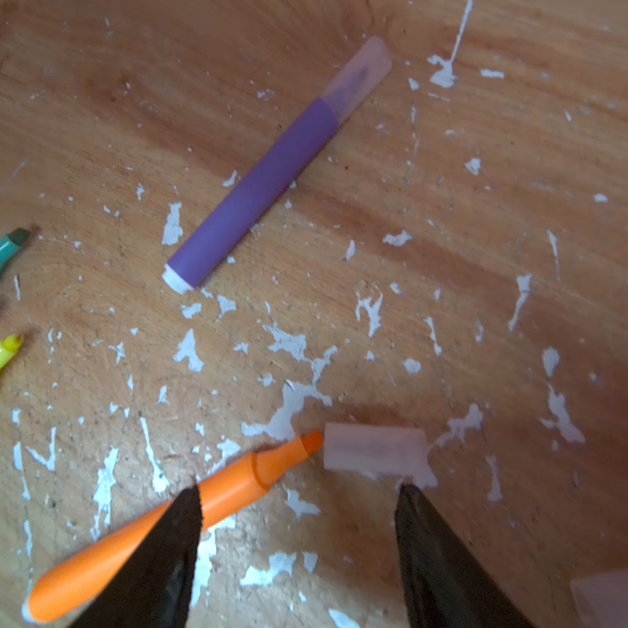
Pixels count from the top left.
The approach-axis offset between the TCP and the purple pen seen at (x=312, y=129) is 10 cm.
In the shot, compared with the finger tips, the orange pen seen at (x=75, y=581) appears lower.
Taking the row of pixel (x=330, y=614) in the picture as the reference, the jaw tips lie above it.
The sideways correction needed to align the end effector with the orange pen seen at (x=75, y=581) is 8 cm left.
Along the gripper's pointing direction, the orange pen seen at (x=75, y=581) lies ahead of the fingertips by 1 cm.
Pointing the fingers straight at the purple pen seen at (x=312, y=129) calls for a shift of 1 cm right and 8 cm up.
